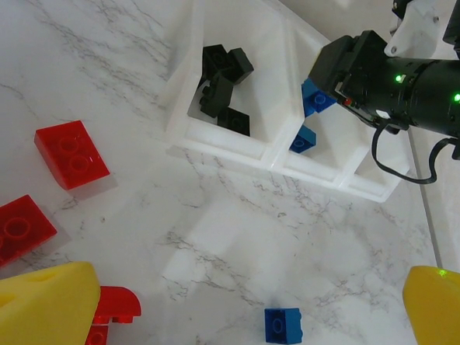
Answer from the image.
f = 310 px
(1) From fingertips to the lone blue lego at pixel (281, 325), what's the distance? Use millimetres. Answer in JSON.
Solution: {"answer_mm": 224}
